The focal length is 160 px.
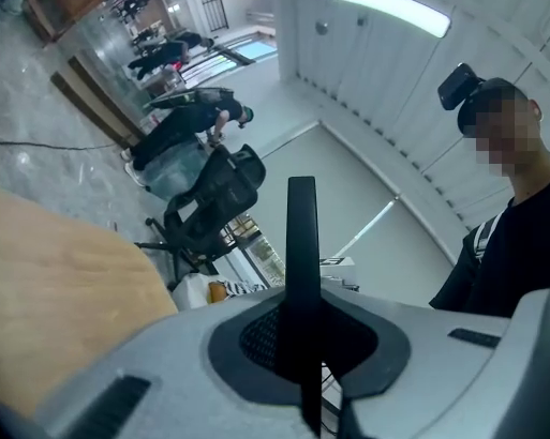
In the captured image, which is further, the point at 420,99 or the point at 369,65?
the point at 369,65

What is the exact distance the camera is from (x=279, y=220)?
209.7 centimetres

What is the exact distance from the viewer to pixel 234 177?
0.96 metres

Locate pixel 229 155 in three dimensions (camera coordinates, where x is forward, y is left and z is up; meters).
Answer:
(0.951, 0.286, 0.390)

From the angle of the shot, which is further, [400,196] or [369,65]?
[400,196]

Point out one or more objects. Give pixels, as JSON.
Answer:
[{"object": "tabletop", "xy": [35, 284]}]

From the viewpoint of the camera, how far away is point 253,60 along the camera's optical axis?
3.09 metres

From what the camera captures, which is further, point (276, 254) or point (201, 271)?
point (276, 254)

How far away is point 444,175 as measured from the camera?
4.255ft

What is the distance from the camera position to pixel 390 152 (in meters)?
1.78

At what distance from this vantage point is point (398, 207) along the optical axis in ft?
6.08

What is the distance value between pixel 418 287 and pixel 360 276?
876 millimetres

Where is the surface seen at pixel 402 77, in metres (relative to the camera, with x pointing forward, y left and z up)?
(0.992, -1.295, 1.480)

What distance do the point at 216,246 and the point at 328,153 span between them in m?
1.98

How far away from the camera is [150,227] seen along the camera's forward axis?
1.29 metres

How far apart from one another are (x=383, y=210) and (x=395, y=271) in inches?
32.71

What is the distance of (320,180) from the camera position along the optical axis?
2.13m

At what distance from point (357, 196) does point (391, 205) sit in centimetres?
51.5
